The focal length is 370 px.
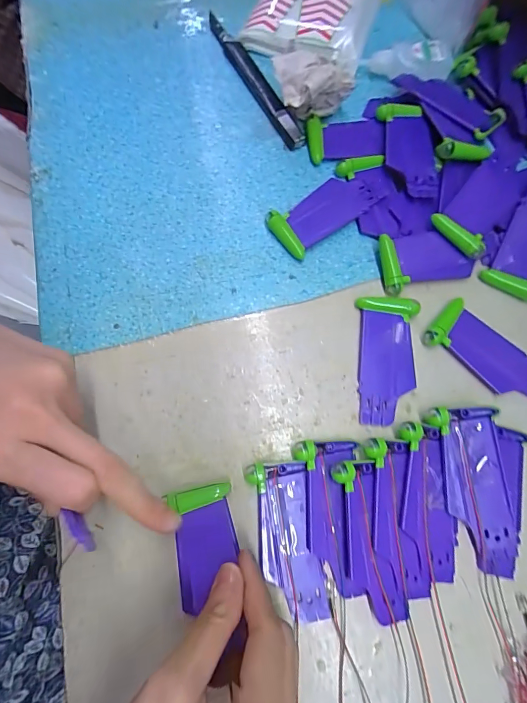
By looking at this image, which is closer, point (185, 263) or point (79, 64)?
point (185, 263)

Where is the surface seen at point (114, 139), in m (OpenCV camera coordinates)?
(-0.122, -0.173, 0.302)

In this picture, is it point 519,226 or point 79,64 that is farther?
point 79,64

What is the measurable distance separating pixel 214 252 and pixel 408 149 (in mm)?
173

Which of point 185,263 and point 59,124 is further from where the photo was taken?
point 59,124

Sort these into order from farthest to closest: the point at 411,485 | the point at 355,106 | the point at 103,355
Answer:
the point at 355,106 > the point at 103,355 > the point at 411,485

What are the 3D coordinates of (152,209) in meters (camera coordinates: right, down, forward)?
(-0.086, -0.110, 0.287)

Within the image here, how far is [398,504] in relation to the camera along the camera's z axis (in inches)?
8.89

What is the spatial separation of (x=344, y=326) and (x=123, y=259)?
6.68 inches

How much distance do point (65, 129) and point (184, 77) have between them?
112mm

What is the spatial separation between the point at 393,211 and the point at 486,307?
0.10 metres

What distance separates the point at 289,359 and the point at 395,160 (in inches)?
6.97

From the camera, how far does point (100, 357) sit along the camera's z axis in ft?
0.83

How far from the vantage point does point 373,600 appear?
213 mm

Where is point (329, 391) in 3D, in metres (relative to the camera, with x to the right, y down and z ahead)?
(0.046, 0.028, 0.254)

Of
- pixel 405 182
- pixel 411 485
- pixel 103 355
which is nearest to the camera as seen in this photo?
pixel 411 485

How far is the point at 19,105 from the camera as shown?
0.54 m

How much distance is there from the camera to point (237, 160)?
30.1 cm

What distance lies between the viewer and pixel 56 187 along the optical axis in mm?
288

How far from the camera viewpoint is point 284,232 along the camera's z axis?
0.28 metres

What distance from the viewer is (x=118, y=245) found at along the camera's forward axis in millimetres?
274

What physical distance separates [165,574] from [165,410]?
9.9 cm

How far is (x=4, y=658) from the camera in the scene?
0.912 ft
